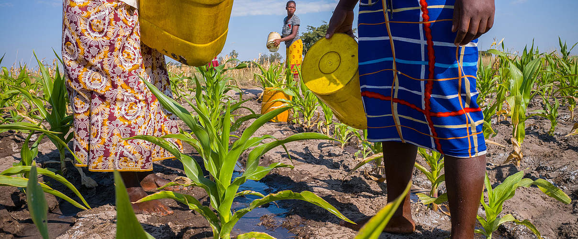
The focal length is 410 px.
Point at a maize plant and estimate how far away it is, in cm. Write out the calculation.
Location: (519, 93)
Edges: (516, 164), (525, 48)
Apparent span = √((525 - 516)² + (164 - 48)²) = 116 px
Physical span ≈ 75.0 cm
Depth = focal length · physical span / apparent span = 410 · 75.0 / 116 = 265.1 cm
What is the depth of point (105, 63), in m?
1.857
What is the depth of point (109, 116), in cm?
191.5
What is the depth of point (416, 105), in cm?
153.1
